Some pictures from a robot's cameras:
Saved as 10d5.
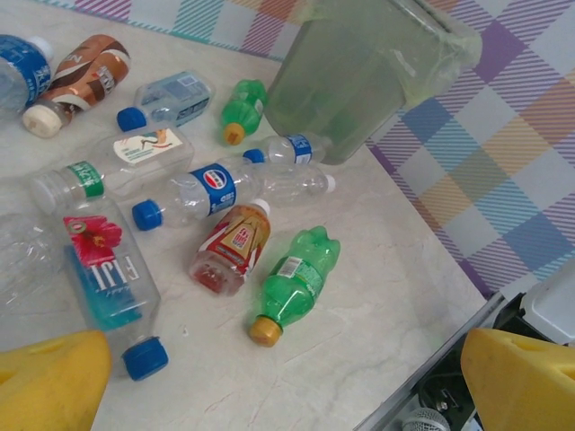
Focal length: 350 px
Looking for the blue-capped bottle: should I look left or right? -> left
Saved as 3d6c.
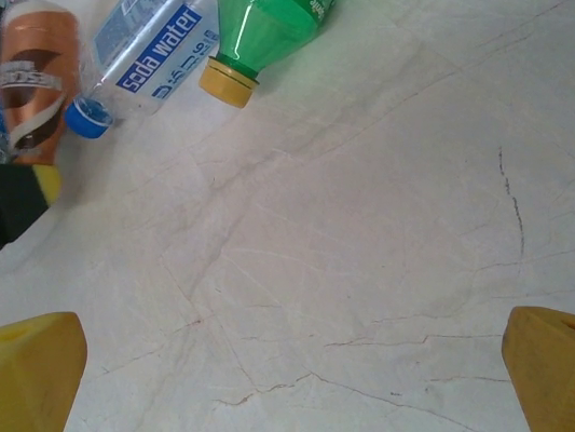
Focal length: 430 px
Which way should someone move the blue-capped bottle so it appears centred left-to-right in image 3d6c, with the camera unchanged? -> right
